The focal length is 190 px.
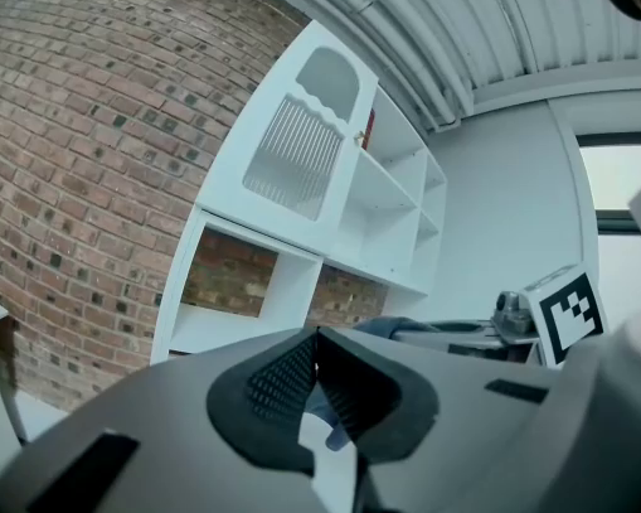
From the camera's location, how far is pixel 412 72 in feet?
2.624

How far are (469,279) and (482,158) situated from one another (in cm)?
89.3

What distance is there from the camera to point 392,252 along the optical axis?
2.494ft

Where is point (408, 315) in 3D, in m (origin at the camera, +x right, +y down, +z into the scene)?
(0.455, 0.314, 0.932)

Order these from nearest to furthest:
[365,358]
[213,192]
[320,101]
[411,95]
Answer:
[365,358]
[213,192]
[320,101]
[411,95]

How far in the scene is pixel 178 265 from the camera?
278 mm

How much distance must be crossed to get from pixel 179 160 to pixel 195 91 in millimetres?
268

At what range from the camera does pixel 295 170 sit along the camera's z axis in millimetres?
373

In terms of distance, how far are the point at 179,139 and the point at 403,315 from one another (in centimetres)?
122.5

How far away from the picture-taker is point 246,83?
1.729ft

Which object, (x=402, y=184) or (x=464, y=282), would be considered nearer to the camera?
(x=402, y=184)

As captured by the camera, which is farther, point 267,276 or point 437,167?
point 437,167

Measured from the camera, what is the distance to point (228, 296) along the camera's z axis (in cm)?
62.2

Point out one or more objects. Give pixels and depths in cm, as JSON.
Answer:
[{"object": "cloth", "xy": [397, 327], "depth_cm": 18.4}]

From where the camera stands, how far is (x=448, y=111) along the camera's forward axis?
979mm

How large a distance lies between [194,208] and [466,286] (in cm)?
132.3

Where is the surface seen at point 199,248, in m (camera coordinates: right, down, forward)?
(-0.386, -0.017, 0.547)

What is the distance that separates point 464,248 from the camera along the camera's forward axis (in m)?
1.049
